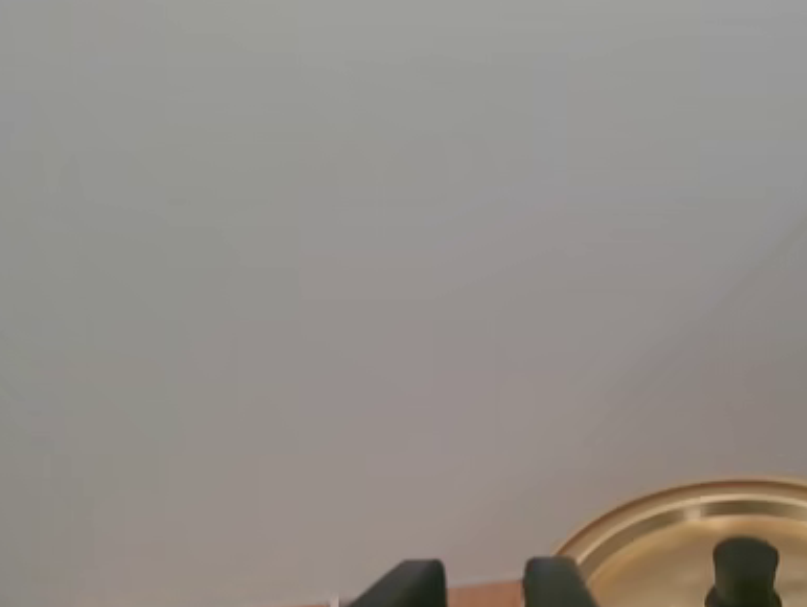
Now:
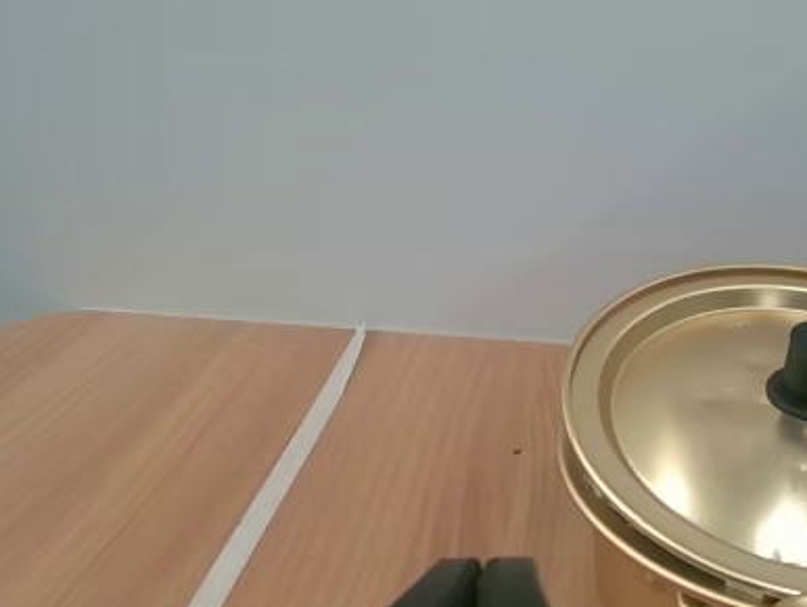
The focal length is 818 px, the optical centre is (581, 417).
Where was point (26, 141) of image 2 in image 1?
[0, 491]
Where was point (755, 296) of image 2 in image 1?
[681, 513]
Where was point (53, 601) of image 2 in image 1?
out of view
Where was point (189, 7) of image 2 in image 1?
[140, 349]
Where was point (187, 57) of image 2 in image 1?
[142, 391]
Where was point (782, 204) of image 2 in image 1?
[702, 410]
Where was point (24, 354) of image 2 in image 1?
out of view
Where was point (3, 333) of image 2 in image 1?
out of view
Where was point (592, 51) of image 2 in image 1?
[501, 317]
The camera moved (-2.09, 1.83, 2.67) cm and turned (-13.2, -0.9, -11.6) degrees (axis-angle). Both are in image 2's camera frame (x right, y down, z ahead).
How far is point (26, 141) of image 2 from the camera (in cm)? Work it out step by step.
Same point in image 1: (0, 491)
Lens distortion: too large to triangulate
Depth ≈ 44.9 cm
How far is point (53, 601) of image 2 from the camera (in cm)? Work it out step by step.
Same point in image 1: out of view, so can't triangulate
Depth ≈ 29.9 cm
